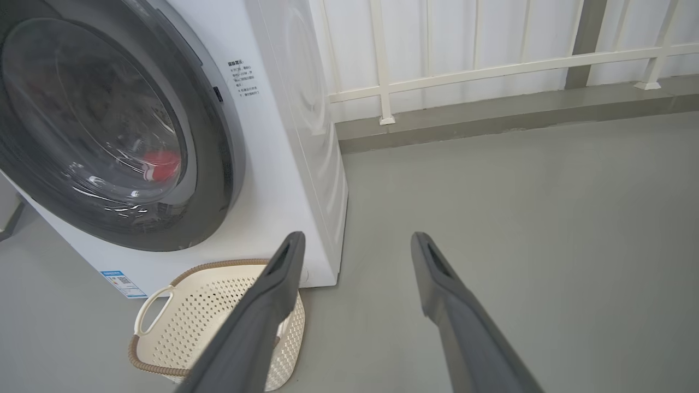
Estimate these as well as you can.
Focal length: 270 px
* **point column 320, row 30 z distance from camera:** 119 cm
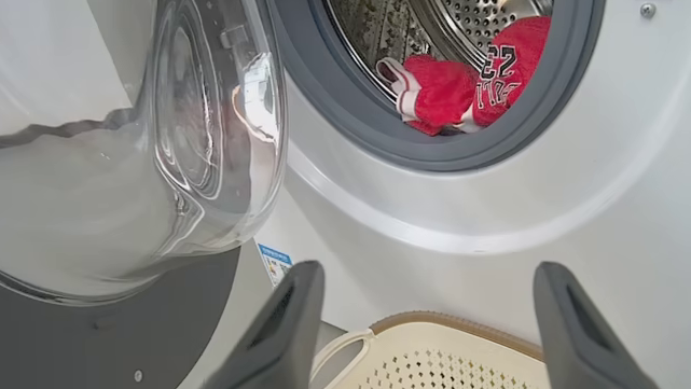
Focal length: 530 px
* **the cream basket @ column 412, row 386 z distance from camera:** 60 cm
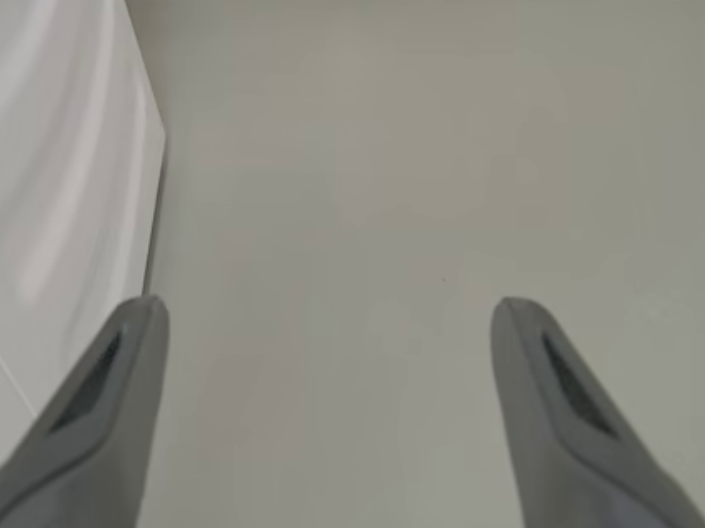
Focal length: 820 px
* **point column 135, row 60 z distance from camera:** 70 cm
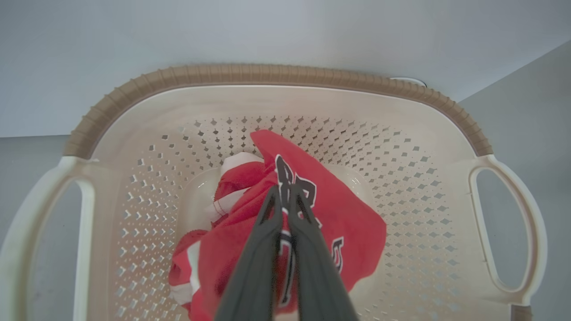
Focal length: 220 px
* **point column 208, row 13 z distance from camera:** 11 cm
